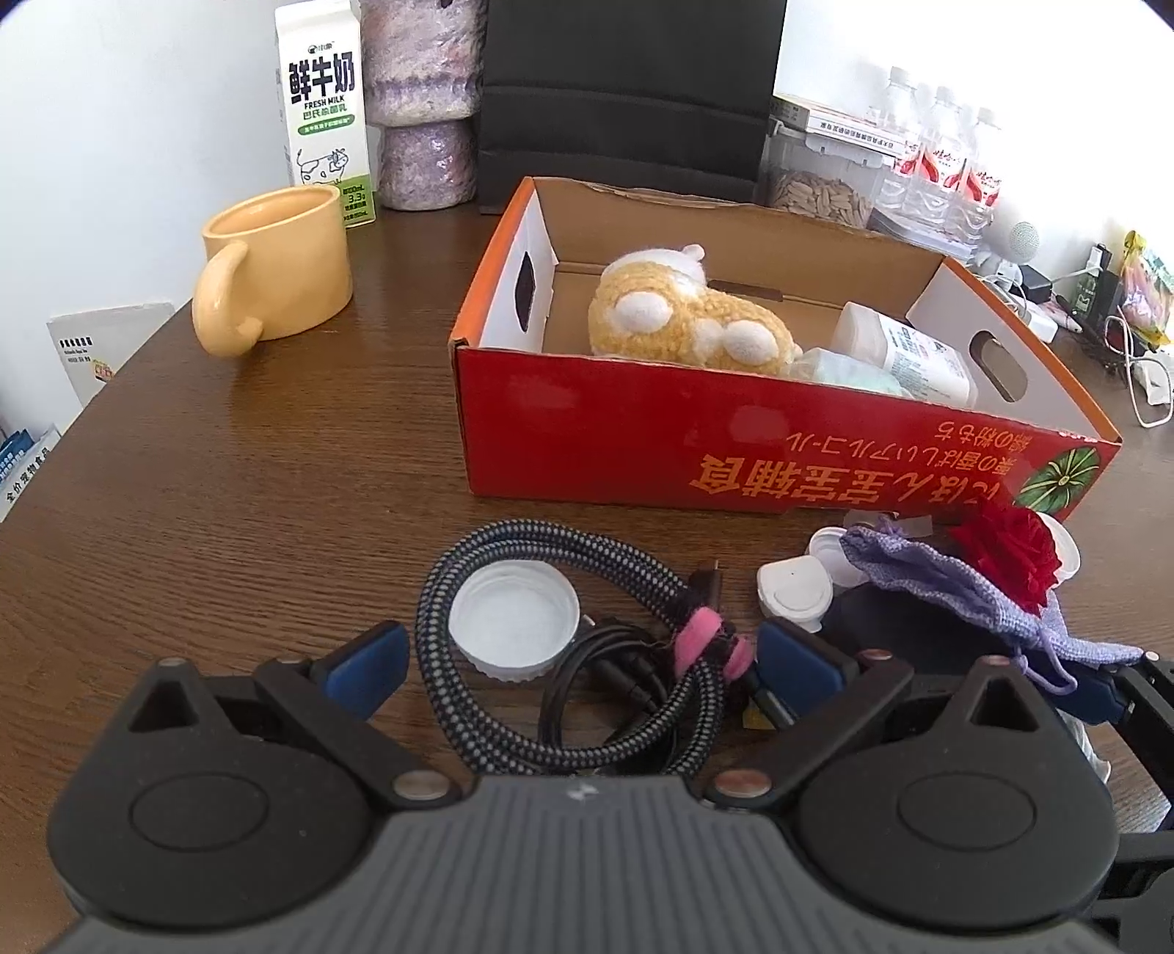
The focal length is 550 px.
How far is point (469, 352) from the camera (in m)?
0.166
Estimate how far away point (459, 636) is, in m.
0.155
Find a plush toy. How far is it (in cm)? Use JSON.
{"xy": [654, 310], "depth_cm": 23.4}
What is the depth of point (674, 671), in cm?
14.6
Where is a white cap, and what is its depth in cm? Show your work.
Pixel: (515, 614)
Edges: (466, 580), (560, 652)
Size in the image = sqrt((560 - 466)^2 + (652 - 580)^2) = 118 px
Actual size: about 3.6 cm
Distance = focal length * actual size / size in the image = 550 * 3.6 / 118 = 16.8 cm
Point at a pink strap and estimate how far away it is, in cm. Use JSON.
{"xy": [703, 624], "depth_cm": 14.5}
